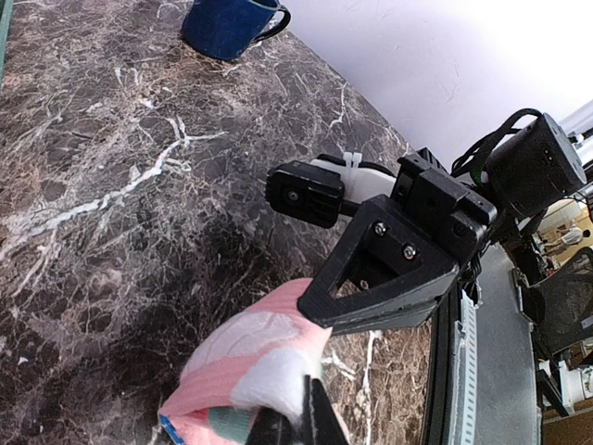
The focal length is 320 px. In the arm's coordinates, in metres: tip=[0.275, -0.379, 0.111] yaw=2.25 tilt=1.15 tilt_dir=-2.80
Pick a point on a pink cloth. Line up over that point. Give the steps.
Pink cloth: pixel (254, 362)
Going straight down, the gripper lands at: (192, 400)
Gap right in the picture ≈ -0.010 m (as if seen from straight overhead; perspective puts the point's pixel right of the landing spot)
Gap up in the picture ≈ 0.011 m
Picture right, in the arm's axes = (cos(yaw), sin(yaw)) = (cos(2.25), sin(2.25)) = (-0.628, 0.778)
Picture up, in the arm's axes = (-sin(yaw), cos(yaw)) = (-0.778, -0.628)
Move = gap right · picture right + gap up · picture up = -0.010 · (-0.628, 0.778) + 0.011 · (-0.778, -0.628) = (-0.002, -0.015) m
Target = tip + move = (0.275, -0.379) + (-0.002, -0.015) = (0.273, -0.394) m
Distance to move = √((-0.002)² + (-0.015)²) = 0.015 m
Already lined up (within 0.02 m)? 0.015 < 0.02, so yes
